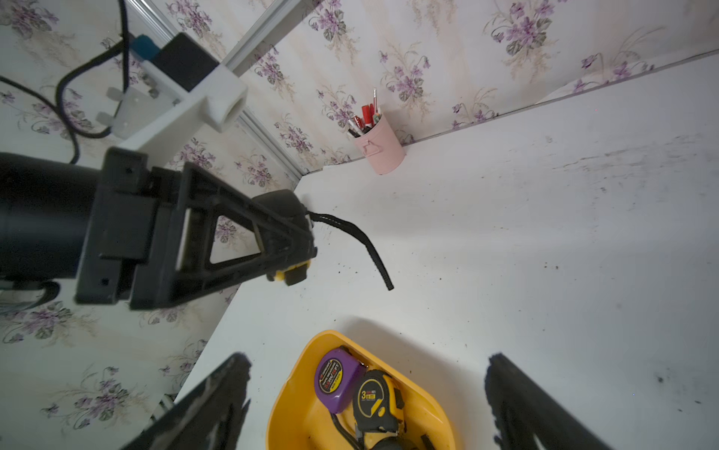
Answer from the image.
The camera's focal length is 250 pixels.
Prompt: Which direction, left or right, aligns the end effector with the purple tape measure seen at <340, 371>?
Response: Left, as far as I can tell.

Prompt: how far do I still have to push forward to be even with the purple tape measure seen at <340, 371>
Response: 17.3 cm in the pointing direction.

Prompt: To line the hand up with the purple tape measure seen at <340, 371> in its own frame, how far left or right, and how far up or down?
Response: Go 3.2 cm left and 24.9 cm down.

